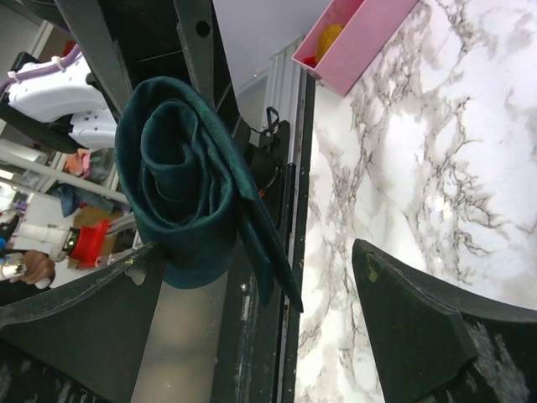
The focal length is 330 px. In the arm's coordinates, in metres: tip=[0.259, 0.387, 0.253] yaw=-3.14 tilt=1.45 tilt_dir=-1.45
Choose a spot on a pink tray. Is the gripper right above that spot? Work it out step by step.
Pink tray: at (370, 21)
Where the gripper would land: (257, 246)
Gap right in the picture ≈ 0.022 m
Gap up in the picture ≈ 0.372 m
Picture right, in the arm's axes = (cos(yaw), sin(yaw)) = (cos(-3.14), sin(-3.14)) = (-1.000, -0.002)
Picture up, in the arm's axes = (-sin(yaw), cos(yaw)) = (0.002, -1.000)
Move = gap right × picture right + gap up × picture up = 0.022 × (-1.000, -0.002) + 0.372 × (0.002, -1.000) = (-0.021, -0.372) m
Target = tip + move = (0.259, 0.387) + (-0.021, -0.372) = (0.238, 0.015) m
Distance to move = √((-0.021)² + (-0.372)²) = 0.373 m
Lined up (within 0.02 m)? 0.373 ≥ 0.02, so no
